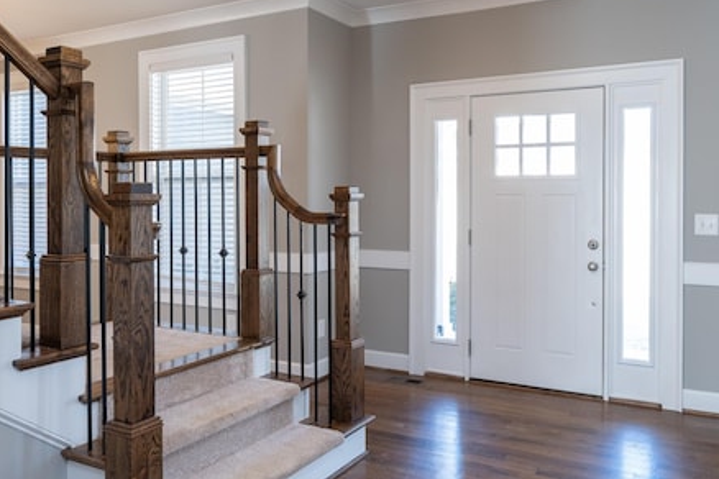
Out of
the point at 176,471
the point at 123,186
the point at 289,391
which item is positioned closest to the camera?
the point at 123,186

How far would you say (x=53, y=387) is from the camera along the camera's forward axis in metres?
2.44

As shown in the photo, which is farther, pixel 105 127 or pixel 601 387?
pixel 105 127

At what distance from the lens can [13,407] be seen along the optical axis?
2.31 meters

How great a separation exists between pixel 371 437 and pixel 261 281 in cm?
104

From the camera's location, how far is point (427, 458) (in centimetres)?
320

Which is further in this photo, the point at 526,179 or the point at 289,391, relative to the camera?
the point at 526,179

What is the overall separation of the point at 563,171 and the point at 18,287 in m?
4.58

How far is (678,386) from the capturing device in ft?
12.5

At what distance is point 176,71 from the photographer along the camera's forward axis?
16.3 feet

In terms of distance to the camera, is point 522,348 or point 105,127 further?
point 105,127

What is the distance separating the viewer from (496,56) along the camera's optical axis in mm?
4245

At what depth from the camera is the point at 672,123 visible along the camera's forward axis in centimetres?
373

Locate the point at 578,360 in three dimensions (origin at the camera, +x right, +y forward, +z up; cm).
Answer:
(142, 411, -78)

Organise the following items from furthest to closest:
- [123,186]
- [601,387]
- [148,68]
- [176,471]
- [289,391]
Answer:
[148,68] > [601,387] > [289,391] > [176,471] > [123,186]

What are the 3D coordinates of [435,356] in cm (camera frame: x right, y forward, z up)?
(55, 461, -84)

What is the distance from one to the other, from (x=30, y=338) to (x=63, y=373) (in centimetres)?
23

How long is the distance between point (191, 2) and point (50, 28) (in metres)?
1.56

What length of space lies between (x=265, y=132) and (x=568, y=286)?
7.16ft

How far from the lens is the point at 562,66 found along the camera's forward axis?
403cm

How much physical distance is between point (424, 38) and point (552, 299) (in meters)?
2.04

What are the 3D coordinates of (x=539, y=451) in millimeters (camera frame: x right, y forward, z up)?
(912, 3256, -1072)

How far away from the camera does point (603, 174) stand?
12.9 ft
